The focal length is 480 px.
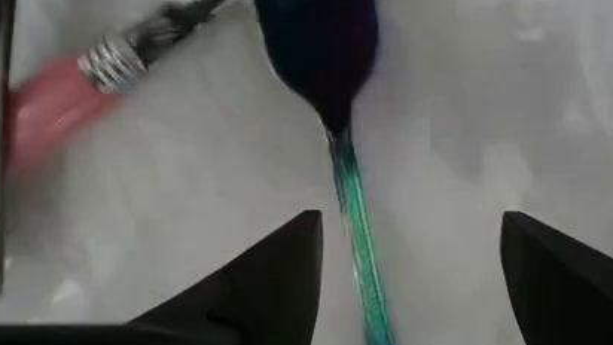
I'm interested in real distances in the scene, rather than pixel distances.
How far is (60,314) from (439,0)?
137mm

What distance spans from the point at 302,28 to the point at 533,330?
0.253 feet

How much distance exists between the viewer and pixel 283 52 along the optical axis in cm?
10.8

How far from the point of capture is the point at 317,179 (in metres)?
0.130

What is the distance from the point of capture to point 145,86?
0.121m

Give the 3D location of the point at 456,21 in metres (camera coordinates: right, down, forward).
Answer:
(0.035, -0.035, 0.107)

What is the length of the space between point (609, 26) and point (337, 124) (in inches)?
2.73

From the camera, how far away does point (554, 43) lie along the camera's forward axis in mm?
108

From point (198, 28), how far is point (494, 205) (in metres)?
0.090

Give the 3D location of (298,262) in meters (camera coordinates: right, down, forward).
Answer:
(-0.001, 0.015, 0.083)

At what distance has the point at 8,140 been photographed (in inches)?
4.70

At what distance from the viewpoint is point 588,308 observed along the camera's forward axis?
68 millimetres

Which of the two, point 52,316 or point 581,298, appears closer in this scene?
point 581,298

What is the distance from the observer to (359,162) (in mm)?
127

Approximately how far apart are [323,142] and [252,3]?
3.8cm

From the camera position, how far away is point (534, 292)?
0.084 meters

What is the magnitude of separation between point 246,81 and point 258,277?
0.059 meters

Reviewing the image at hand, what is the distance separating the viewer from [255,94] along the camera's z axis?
121 millimetres

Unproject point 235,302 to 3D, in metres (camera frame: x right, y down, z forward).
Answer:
(-0.009, 0.017, 0.068)
